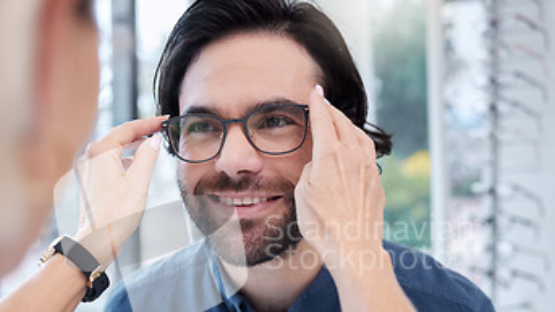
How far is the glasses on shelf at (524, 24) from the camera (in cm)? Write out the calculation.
Edge pixels: (490, 17), (549, 38)
True span ≈ 33.0 cm
Span in pixels = √((549 − 490)² + (38 − 17)²) = 63 px
Focal length ≈ 630 px
Distance = focal length × true span / span in pixels = 630 × 33.0 / 63 = 330.0 cm
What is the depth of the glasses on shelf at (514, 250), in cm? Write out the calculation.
Edge pixels: (497, 250), (549, 261)
True span ≈ 27.6 cm
Span in pixels = √((549 − 497)² + (261 − 250)²) = 53 px
Distance = focal length × true span / span in pixels = 630 × 27.6 / 53 = 328.1 cm
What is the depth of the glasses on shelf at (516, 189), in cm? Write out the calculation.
Edge pixels: (472, 185), (544, 206)
True span ≈ 39.1 cm
Span in pixels = √((544 − 472)² + (206 − 185)²) = 75 px
Distance = focal length × true span / span in pixels = 630 × 39.1 / 75 = 328.4 cm
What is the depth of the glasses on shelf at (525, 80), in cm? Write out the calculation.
Edge pixels: (489, 76), (547, 93)
True span ≈ 31.9 cm
Span in pixels = √((547 − 489)² + (93 − 76)²) = 60 px
Distance = focal length × true span / span in pixels = 630 × 31.9 / 60 = 334.9 cm
